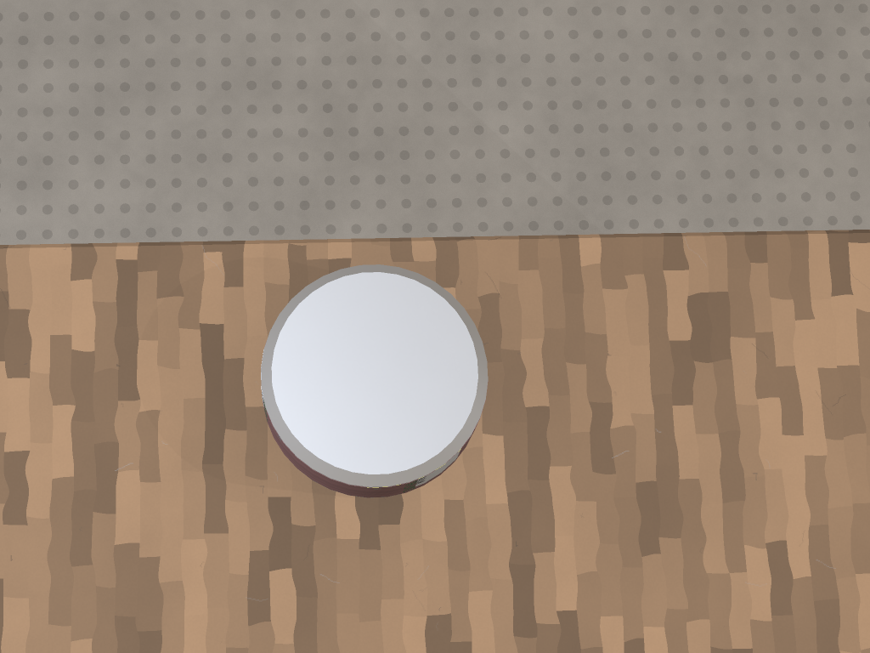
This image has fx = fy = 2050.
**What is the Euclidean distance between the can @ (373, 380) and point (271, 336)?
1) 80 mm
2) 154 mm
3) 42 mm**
3) 42 mm

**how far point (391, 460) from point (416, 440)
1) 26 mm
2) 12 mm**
2) 12 mm

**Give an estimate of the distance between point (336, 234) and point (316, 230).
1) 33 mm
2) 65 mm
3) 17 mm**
3) 17 mm

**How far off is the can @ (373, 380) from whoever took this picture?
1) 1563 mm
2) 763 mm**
2) 763 mm

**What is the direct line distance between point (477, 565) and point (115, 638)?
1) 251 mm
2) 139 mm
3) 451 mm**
2) 139 mm

